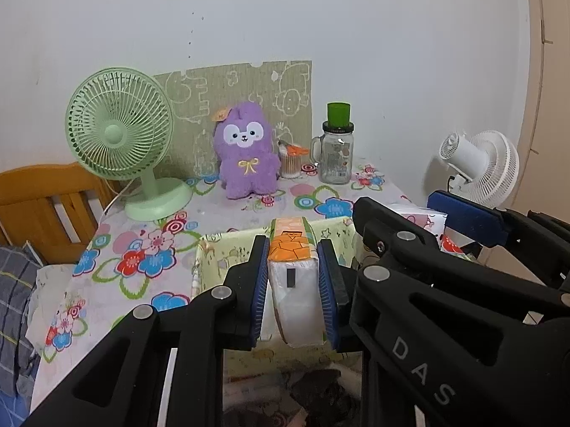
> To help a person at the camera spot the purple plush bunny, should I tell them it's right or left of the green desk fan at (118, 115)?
right
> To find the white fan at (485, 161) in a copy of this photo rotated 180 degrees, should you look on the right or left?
left
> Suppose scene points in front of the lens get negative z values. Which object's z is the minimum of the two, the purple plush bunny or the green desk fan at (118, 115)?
the purple plush bunny
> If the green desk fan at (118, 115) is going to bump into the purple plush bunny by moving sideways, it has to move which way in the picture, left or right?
right
